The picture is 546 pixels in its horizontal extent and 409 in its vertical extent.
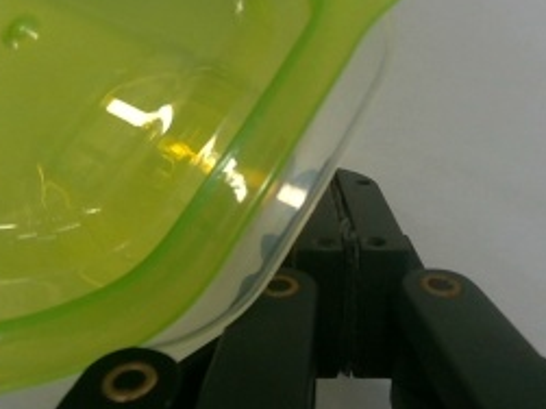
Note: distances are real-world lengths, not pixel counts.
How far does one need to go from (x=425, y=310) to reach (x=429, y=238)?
0.067 m

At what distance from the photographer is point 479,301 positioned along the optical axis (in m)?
0.066

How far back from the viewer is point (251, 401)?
0.053m

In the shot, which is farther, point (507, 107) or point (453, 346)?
point (507, 107)

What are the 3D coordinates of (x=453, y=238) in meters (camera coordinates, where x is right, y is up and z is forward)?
(0.049, -0.009, 0.127)

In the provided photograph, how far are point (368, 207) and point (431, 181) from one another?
53 mm

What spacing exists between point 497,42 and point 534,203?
54mm

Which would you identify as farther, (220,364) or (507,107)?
(507,107)

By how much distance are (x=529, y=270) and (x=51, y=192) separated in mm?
129

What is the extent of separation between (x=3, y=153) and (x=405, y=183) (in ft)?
0.385

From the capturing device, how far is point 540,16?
145mm

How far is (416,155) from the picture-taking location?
0.132m

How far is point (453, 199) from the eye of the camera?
131 millimetres

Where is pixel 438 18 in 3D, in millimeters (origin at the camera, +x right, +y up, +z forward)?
(53, 60, 147)

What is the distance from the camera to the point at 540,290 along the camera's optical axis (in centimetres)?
11.9

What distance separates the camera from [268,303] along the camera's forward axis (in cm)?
6.8

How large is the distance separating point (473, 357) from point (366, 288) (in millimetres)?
23

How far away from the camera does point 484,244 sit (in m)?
0.125

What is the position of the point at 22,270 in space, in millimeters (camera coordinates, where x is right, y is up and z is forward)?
(-62, -16, 120)

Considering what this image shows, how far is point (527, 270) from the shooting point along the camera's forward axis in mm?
122

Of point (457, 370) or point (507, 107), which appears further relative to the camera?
point (507, 107)
